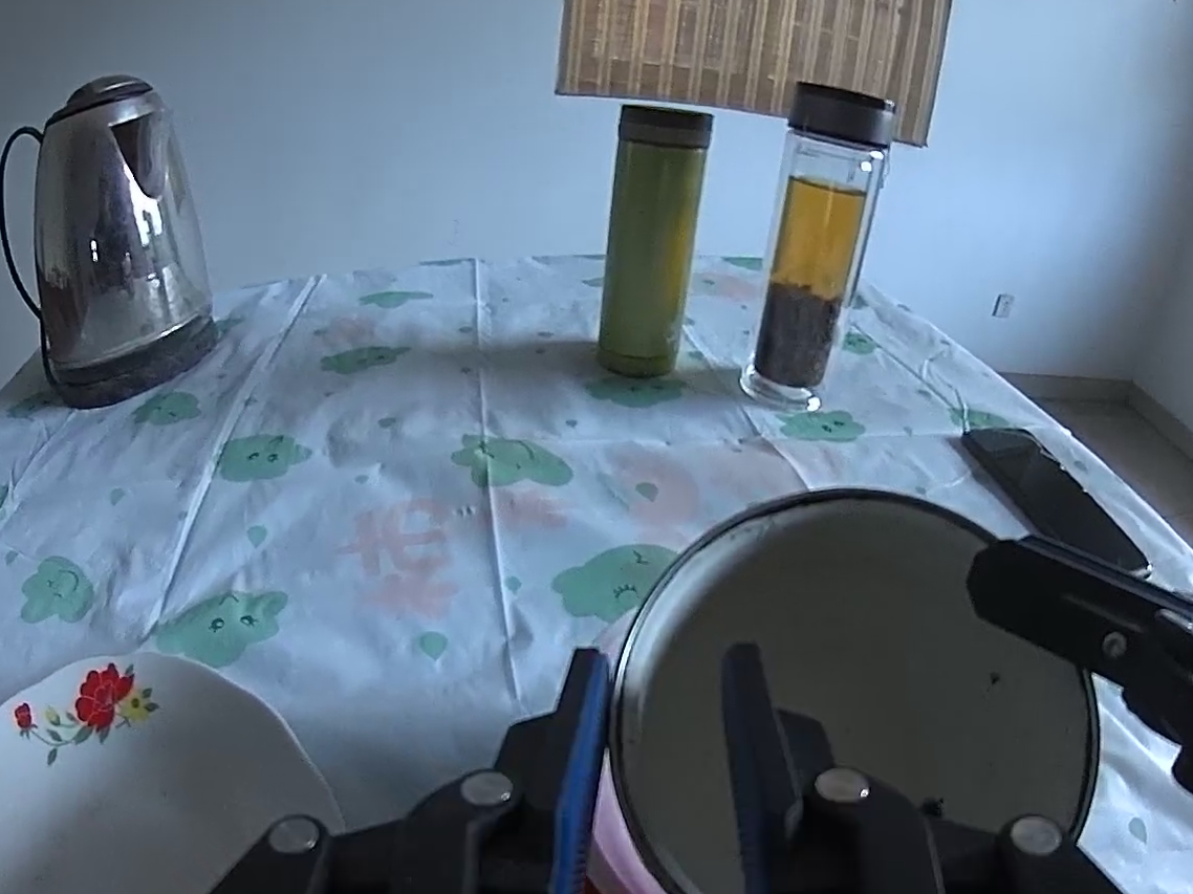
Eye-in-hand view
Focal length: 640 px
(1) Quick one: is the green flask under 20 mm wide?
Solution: nope
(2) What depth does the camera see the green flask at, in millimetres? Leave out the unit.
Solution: 393
